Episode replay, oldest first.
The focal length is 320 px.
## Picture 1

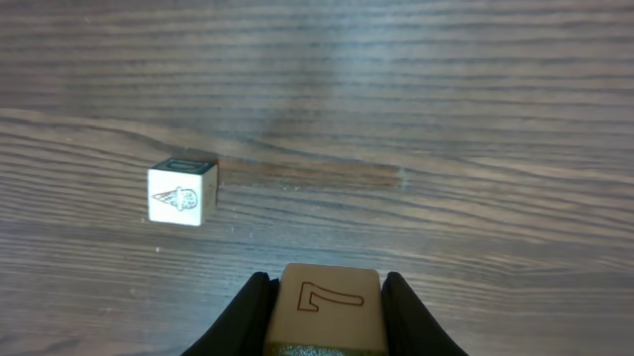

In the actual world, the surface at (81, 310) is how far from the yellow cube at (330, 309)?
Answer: 0.235m
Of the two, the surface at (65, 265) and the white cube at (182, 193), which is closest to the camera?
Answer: the white cube at (182, 193)
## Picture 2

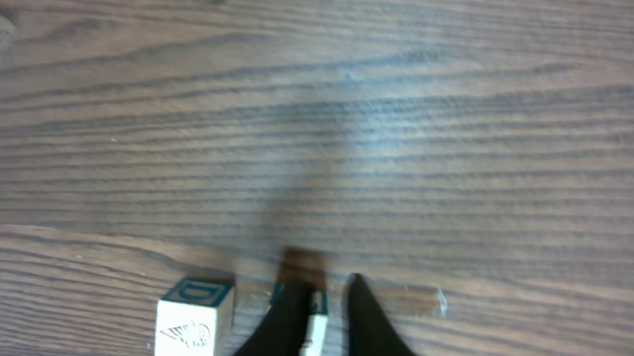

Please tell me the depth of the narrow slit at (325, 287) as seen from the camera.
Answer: 0.182m
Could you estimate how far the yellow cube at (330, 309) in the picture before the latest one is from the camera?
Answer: 0.082m
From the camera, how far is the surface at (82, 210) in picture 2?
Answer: 0.182m
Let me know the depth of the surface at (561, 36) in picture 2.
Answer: 0.168m
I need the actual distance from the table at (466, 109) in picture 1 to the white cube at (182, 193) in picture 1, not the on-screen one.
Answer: 0.174m
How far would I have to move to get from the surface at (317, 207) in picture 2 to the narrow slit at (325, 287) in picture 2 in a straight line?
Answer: 0.046m
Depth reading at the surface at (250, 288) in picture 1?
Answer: 0.082m
